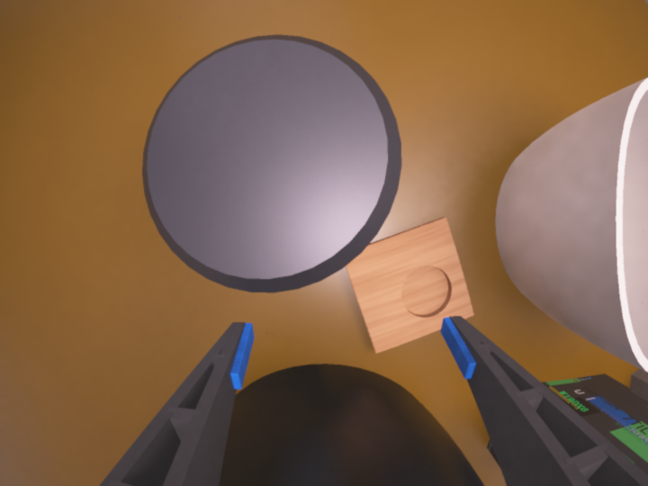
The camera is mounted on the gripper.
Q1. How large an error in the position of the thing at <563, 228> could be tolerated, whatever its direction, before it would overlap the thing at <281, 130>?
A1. 7.8 centimetres

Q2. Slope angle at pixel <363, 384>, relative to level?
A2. 82°

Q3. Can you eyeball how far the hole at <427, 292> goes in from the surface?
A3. 0.6 centimetres

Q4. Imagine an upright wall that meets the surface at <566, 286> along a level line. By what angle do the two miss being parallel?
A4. 2°

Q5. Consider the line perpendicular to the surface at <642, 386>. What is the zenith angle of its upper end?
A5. 90°

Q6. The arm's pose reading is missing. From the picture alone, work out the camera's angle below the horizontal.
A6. 86°

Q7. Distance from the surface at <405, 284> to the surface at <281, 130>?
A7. 14.3 centimetres

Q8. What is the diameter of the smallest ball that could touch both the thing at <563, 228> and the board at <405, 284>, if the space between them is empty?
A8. 2.9 centimetres

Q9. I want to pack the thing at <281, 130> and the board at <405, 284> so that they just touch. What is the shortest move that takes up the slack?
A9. 0.7 centimetres

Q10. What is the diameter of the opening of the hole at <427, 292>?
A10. 3.1 centimetres

